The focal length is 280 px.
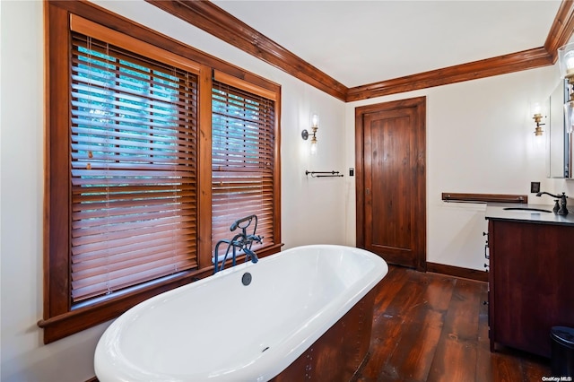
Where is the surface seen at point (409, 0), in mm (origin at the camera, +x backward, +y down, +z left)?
(-2039, -1368, -878)

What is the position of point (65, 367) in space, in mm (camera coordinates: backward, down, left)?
(-1461, 906, 1137)

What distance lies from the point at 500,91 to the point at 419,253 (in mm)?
2050

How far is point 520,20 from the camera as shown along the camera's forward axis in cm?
231

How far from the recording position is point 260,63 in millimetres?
2648

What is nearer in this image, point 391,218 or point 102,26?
point 102,26

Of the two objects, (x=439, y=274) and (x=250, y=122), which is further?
(x=439, y=274)

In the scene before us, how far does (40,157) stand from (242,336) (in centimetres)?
148

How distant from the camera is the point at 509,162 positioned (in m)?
3.06

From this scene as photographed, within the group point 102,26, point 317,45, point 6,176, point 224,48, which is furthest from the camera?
point 317,45

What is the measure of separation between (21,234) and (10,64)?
77cm

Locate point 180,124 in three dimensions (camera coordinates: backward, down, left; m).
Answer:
(-1.98, -0.47, 0.74)

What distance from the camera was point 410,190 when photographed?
3693mm

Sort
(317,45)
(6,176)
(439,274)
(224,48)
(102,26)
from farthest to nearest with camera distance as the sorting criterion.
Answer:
(439,274)
(317,45)
(224,48)
(102,26)
(6,176)

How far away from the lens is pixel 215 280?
1705 mm

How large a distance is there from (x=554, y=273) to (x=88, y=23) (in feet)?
10.0

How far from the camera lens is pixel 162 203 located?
188cm

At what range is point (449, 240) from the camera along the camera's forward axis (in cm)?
341

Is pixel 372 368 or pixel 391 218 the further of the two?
pixel 391 218

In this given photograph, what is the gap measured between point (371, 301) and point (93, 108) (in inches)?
79.8

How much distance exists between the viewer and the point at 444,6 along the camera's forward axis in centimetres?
212

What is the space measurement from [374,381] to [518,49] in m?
3.30

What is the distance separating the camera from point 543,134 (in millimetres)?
2859
